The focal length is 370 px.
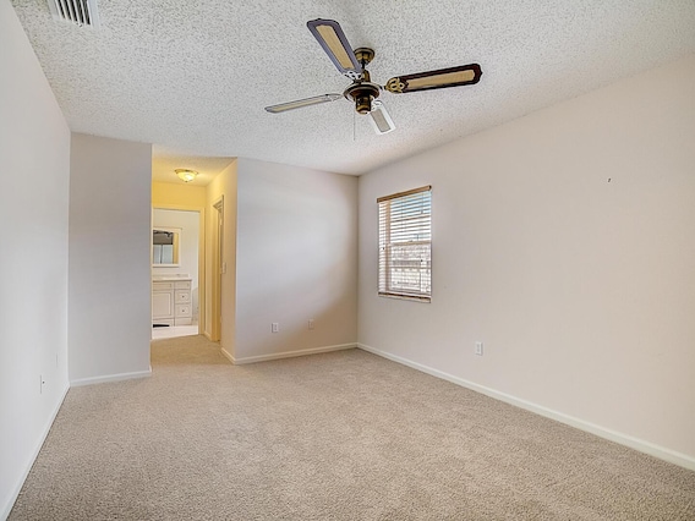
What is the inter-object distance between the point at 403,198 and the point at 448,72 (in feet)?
8.77

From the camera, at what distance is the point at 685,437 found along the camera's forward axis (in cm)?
224

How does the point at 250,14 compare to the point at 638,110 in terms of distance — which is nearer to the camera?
the point at 250,14

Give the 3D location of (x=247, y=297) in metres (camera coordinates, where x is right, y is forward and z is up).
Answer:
(-1.20, 4.49, -0.45)

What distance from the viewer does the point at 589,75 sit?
2.47m

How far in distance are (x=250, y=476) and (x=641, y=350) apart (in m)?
2.56

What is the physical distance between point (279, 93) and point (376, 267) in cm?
274

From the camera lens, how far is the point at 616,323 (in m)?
2.57

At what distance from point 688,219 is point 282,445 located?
2.88m

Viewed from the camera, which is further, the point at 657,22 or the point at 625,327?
the point at 625,327

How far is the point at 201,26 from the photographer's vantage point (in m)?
1.98

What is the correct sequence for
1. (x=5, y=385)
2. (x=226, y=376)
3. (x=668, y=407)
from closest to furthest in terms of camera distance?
(x=5, y=385)
(x=668, y=407)
(x=226, y=376)

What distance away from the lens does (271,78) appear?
253cm

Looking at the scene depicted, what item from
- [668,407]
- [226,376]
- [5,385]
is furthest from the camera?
[226,376]

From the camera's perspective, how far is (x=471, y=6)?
1.84 m

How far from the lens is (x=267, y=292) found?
463cm

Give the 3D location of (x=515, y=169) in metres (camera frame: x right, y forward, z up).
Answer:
(1.45, 3.22, 0.79)

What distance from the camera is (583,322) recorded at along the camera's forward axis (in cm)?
274

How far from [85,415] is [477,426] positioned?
3.02m

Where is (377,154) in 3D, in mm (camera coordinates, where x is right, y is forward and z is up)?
(343, 4283, 1215)

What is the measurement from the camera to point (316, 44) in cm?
214

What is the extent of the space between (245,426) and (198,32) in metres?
2.57

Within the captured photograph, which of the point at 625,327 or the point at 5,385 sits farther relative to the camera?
the point at 625,327
